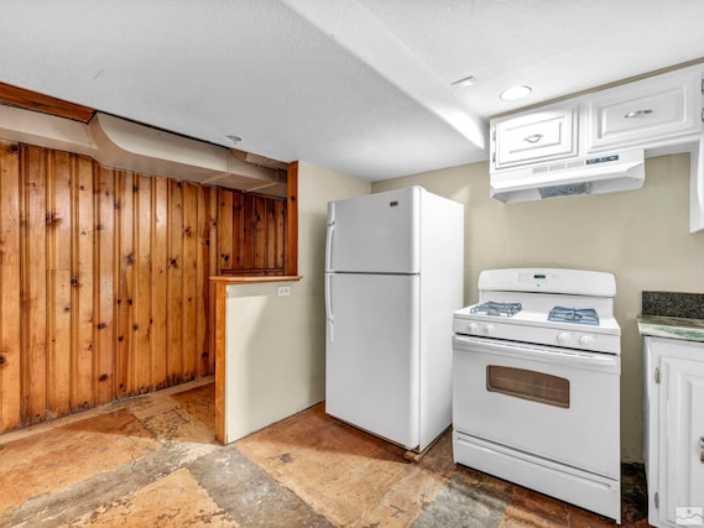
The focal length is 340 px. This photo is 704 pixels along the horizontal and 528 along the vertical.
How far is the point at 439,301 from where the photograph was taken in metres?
2.36

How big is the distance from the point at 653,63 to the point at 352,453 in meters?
2.71

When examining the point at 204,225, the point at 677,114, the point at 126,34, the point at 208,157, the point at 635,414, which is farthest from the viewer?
the point at 204,225

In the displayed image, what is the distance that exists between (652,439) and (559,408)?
1.21 ft

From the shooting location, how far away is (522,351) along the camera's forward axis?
178 cm

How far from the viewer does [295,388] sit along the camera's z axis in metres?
2.75

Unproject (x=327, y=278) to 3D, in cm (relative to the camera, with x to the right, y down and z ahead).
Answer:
(-19, 11, 259)

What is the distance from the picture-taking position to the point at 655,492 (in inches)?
59.9

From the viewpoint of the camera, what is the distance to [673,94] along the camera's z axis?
1.63 meters

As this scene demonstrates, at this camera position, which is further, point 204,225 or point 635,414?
point 204,225

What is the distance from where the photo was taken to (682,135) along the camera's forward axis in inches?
63.6

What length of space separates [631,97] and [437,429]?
226 centimetres

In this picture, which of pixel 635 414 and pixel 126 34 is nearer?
pixel 126 34

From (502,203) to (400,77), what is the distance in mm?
1383

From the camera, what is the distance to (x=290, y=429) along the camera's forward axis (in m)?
2.49

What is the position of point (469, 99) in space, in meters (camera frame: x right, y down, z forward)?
(0.70, -0.97, 2.00)

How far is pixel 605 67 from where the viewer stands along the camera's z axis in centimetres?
166

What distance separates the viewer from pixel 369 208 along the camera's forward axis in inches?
92.3

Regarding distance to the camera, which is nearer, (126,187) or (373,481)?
(373,481)

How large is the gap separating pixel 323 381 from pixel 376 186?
1.93 m

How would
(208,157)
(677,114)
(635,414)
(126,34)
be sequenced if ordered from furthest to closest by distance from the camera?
(208,157) > (635,414) > (677,114) > (126,34)

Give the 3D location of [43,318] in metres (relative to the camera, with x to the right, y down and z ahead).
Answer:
(-2.30, 0.41, 2.55)

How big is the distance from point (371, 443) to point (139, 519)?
1.35 m
